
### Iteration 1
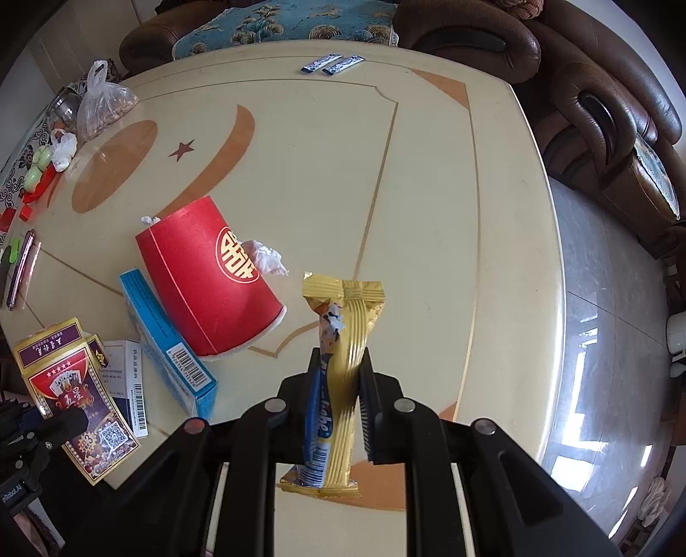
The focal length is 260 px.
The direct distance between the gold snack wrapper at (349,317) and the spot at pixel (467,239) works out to 15.9 cm.
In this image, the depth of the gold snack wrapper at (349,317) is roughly 11.3 cm.
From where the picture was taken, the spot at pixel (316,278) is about 12.6 cm away.
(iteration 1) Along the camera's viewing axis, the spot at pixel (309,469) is 9.4 cm out.
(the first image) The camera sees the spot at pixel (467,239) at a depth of 21.3 cm.

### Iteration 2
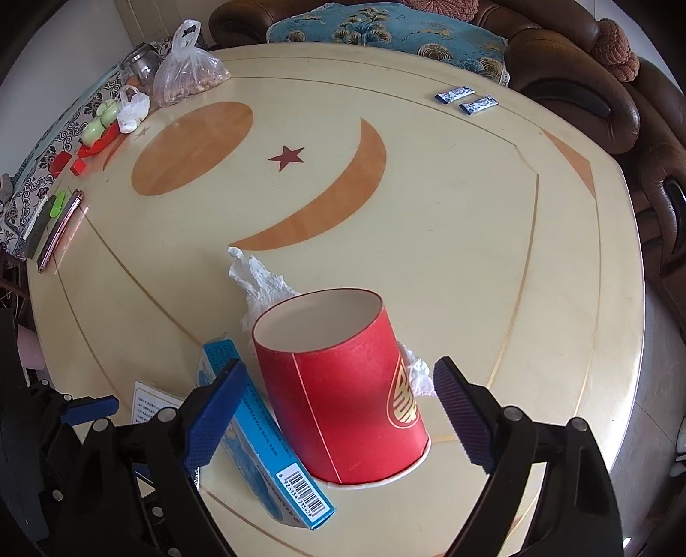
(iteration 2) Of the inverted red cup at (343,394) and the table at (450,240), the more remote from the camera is the table.
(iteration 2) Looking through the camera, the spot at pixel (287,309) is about 11.3 cm away.
